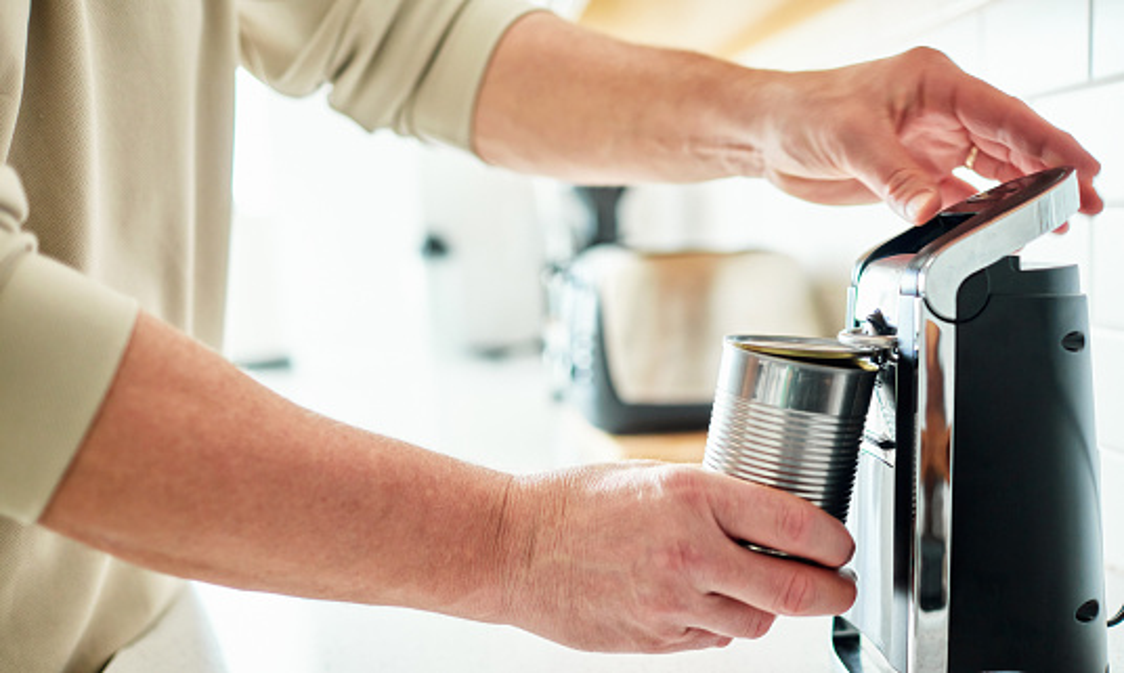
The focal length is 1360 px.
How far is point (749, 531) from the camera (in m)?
0.621
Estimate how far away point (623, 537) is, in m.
0.634
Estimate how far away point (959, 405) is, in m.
0.641
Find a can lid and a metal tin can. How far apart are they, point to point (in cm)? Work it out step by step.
Can lid: pixel (810, 349), depth: about 62.8 cm
Metal tin can: pixel (791, 416), depth: about 61.3 cm
Offset across the image: about 3.2 cm
Depth offset = 62.8 - 61.3 = 1.5 cm
Straight-line distance = sqrt(offset across the image^2 + depth offset^2) = sqrt(3.2^2 + 1.5^2) = 3.5 cm
